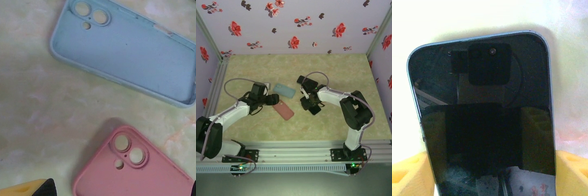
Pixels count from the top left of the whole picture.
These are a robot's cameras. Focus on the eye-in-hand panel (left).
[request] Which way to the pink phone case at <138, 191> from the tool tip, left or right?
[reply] It's right for the pink phone case at <138, 191>.
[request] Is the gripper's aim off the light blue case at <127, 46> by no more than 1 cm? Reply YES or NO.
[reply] NO
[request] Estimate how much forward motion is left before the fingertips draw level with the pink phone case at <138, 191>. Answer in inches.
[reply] Close to 2.3 in.
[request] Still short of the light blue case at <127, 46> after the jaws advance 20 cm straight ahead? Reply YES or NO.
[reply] NO
